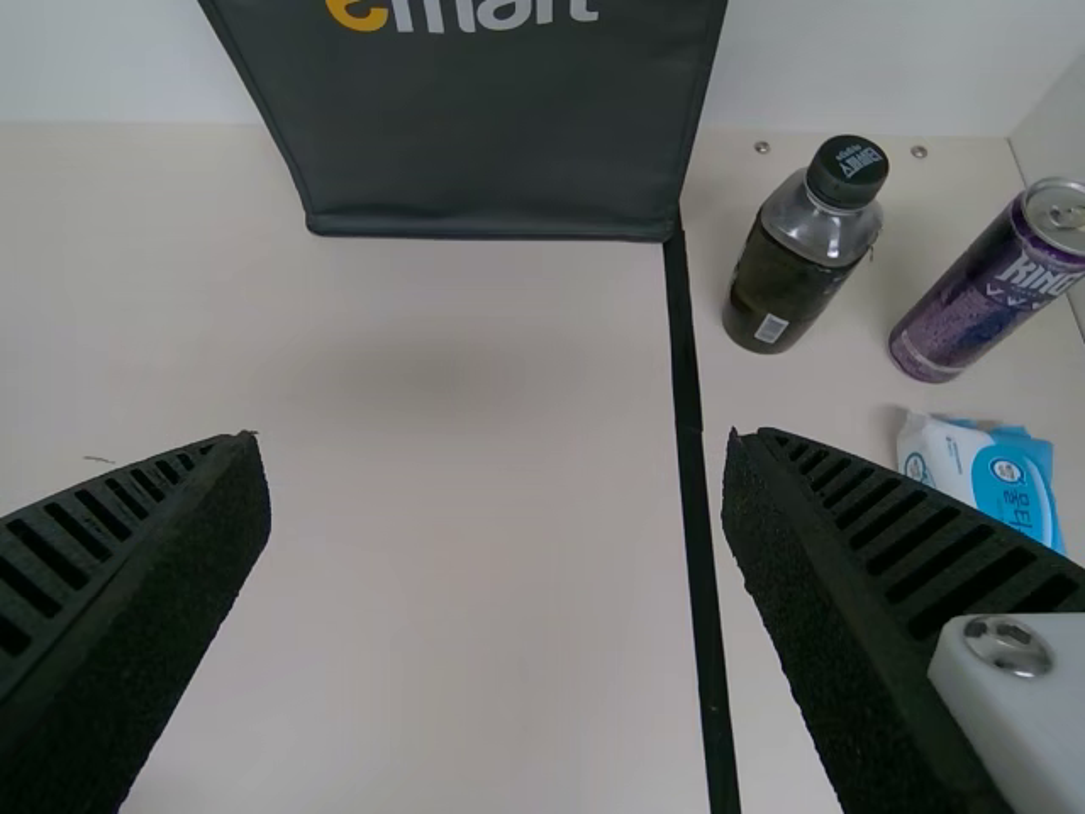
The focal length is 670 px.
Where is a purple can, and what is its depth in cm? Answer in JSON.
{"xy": [1026, 258], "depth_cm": 37.1}
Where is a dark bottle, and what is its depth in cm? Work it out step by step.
Position in the image: (819, 224)
Endpoints: (761, 210), (848, 275)
Span in pixels = sqrt((848 - 761)^2 + (275 - 210)^2) = 109 px
Real span ≈ 6.6 cm
Distance = focal length * real span / span in pixels = 670 * 6.6 / 109 = 40.6 cm
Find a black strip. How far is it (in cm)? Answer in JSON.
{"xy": [721, 767], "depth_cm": 38.4}
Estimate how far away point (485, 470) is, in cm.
46.2
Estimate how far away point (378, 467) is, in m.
0.46
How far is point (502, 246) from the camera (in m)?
0.54
